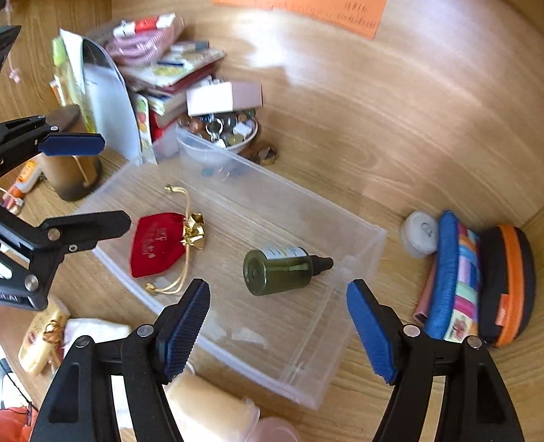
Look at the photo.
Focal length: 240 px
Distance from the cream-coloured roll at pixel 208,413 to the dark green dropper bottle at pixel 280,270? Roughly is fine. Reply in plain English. Going straight from the dark green dropper bottle at pixel 280,270 to the cream-coloured roll at pixel 208,413 covers 13 centimetres.
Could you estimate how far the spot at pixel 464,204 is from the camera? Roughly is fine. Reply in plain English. Looking through the camera, the spot at pixel 464,204 is about 25 centimetres away.
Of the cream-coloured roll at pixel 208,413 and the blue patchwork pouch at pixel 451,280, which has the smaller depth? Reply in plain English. Looking at the cream-coloured roll at pixel 208,413 and the blue patchwork pouch at pixel 451,280, the camera sits closer to the cream-coloured roll.
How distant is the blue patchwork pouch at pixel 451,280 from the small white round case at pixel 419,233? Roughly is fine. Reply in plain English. The segment joining the small white round case at pixel 419,233 and the blue patchwork pouch at pixel 451,280 has a length of 9 centimetres.
